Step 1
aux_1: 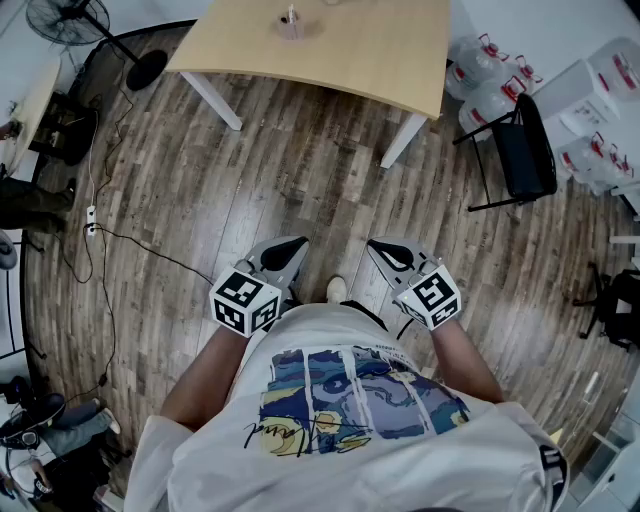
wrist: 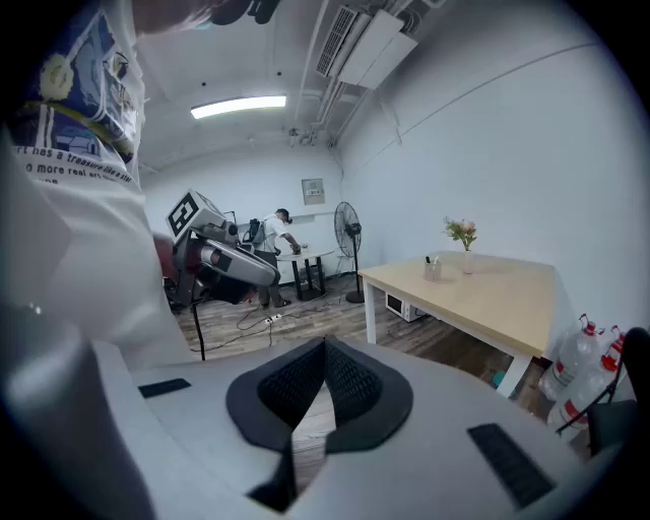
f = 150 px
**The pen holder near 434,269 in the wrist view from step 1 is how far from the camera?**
2.1 feet.

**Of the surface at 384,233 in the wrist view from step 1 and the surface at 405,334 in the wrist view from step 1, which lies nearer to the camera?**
The surface at 405,334 in the wrist view from step 1.

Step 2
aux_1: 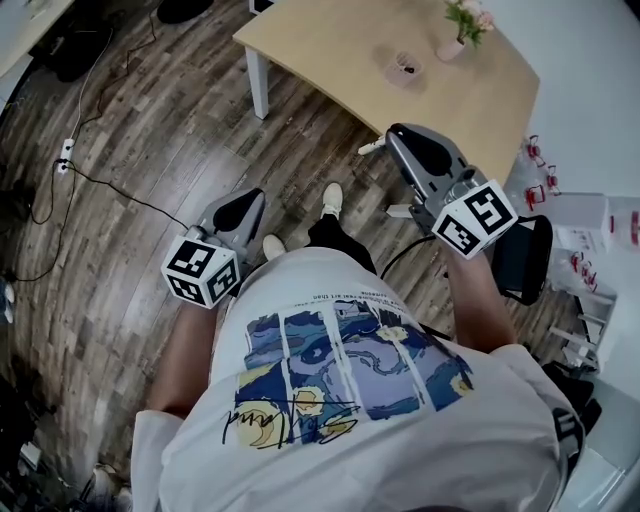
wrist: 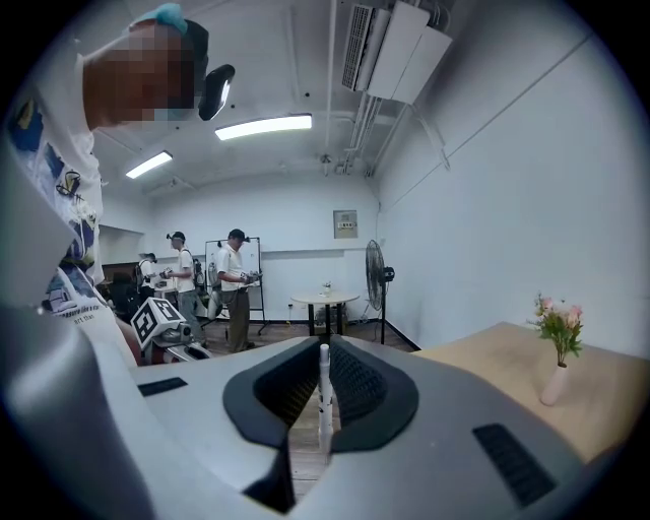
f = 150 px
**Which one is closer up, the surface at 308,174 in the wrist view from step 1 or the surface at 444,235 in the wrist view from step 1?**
The surface at 444,235 in the wrist view from step 1.

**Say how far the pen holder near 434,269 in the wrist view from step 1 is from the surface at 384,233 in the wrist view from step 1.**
5.8 feet.

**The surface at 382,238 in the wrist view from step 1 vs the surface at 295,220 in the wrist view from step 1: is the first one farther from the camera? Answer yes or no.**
No.

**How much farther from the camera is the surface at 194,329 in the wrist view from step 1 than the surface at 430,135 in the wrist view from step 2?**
2.0 feet.

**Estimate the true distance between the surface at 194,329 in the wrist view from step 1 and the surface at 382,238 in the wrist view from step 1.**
10.7 feet.

